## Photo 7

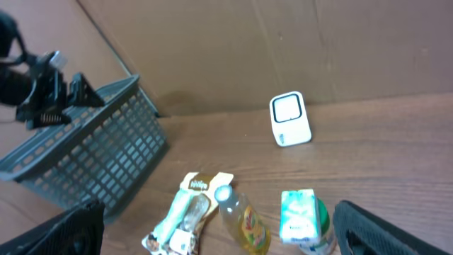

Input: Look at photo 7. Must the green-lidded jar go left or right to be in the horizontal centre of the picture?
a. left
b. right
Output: a. left
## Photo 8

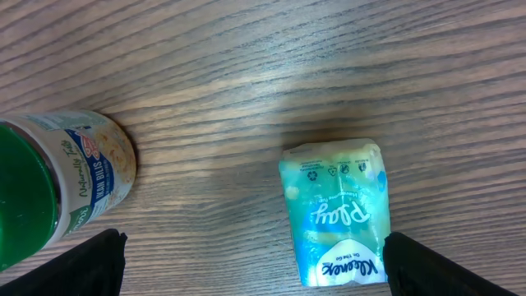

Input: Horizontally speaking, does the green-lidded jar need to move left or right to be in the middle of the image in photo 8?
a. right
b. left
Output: a. right
